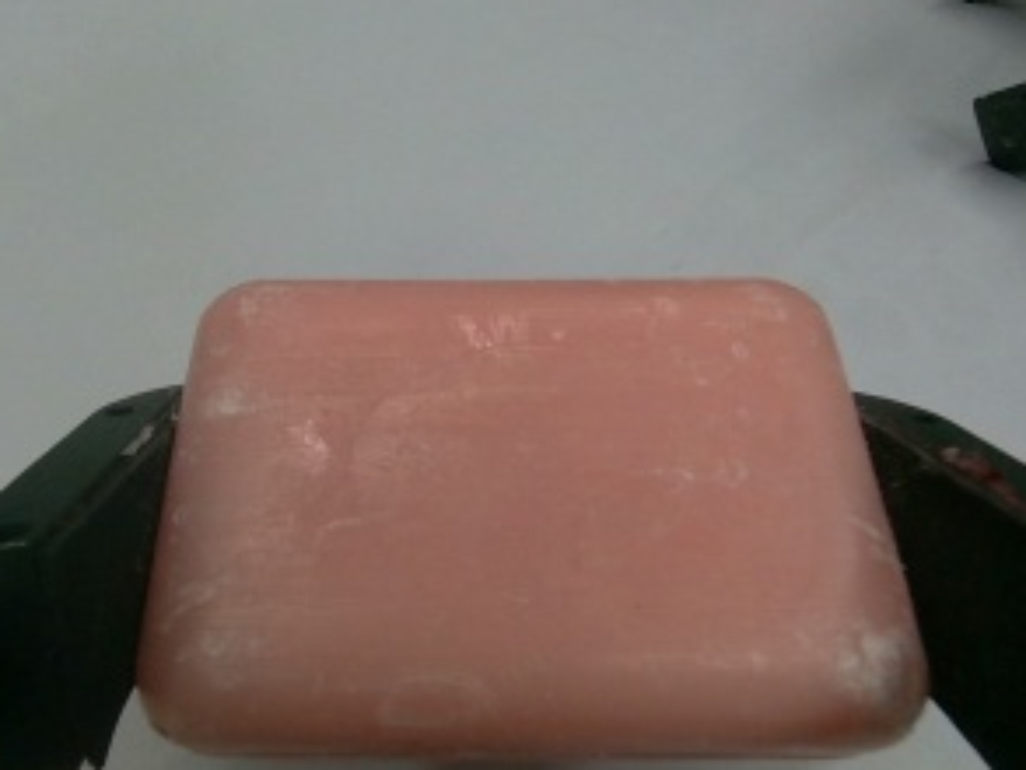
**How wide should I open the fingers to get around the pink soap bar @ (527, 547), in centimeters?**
Something like 4.8 cm.

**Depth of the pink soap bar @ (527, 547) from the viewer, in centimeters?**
Close to 7.2 cm.

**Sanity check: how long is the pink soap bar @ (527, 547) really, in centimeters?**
close to 7.2 cm

